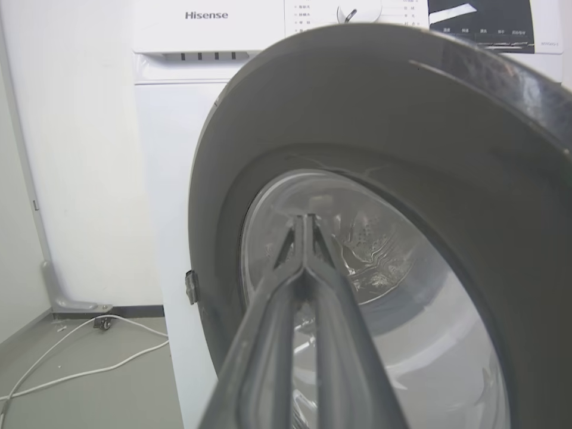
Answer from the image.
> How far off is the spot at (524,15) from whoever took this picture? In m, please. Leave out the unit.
0.382
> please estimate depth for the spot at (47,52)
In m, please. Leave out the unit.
0.899
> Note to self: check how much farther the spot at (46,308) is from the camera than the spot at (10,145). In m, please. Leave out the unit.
0.157
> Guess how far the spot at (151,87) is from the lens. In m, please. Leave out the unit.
0.396
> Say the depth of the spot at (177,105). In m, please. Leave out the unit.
0.401
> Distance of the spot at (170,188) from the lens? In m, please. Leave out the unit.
0.429
